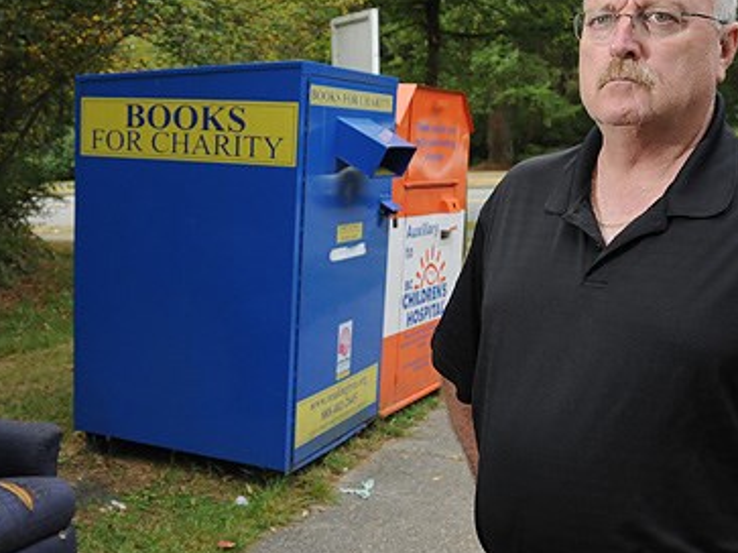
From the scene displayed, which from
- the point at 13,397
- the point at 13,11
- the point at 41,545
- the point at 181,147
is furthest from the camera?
the point at 13,11

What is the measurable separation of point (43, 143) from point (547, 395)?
10.5 metres

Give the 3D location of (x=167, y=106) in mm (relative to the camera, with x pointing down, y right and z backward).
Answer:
(-912, -1081, -5060)

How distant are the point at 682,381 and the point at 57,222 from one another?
1977cm

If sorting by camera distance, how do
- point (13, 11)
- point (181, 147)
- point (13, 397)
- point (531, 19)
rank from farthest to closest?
1. point (531, 19)
2. point (13, 11)
3. point (13, 397)
4. point (181, 147)

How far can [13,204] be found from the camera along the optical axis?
11.6m

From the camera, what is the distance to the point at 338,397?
556cm

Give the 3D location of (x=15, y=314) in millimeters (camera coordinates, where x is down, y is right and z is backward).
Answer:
(391, -3719, -9683)

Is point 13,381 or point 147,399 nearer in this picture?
point 147,399

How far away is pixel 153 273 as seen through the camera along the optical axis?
204 inches

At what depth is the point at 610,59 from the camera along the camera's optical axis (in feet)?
5.54

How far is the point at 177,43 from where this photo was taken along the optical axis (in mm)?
9140

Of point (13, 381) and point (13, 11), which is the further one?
point (13, 11)

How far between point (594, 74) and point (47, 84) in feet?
29.9

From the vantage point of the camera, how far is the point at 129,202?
17.1ft

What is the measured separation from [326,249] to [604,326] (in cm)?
367

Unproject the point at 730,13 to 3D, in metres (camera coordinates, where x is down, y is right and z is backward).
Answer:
(-0.45, 0.62, -1.72)

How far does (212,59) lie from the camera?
9548mm

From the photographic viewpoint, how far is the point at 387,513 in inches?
191

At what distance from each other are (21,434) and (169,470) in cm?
155

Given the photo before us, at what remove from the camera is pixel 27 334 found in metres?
8.70

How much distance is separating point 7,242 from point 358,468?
7494mm
